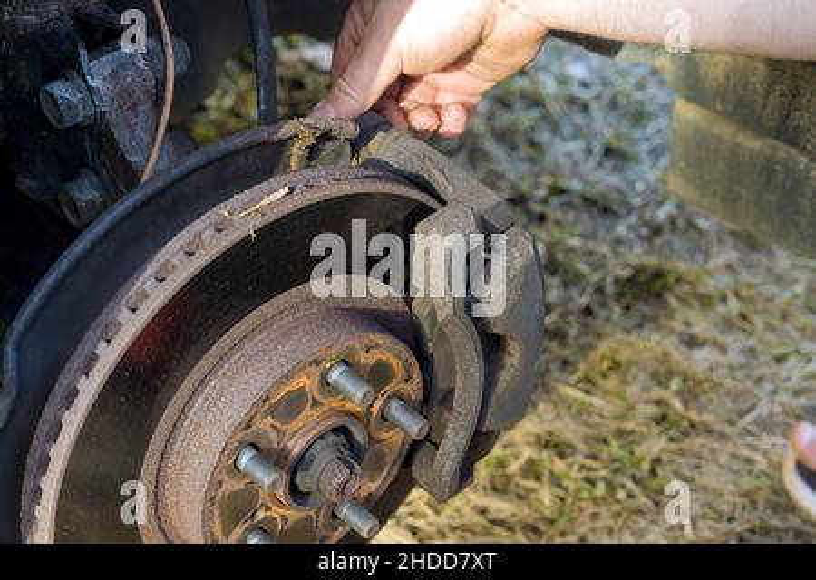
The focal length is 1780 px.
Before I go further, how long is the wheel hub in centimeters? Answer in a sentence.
Measured end to end, the wheel hub is approximately 17.0 cm.
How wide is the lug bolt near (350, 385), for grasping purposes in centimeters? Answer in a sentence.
The width across the lug bolt near (350, 385) works out to 1.3 cm.
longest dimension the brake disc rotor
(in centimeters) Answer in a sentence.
In real life, the brake disc rotor is about 27.2 cm long.
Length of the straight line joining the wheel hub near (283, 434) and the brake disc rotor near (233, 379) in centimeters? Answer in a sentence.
The distance of the wheel hub near (283, 434) from the brake disc rotor near (233, 379) is about 4.1 cm.
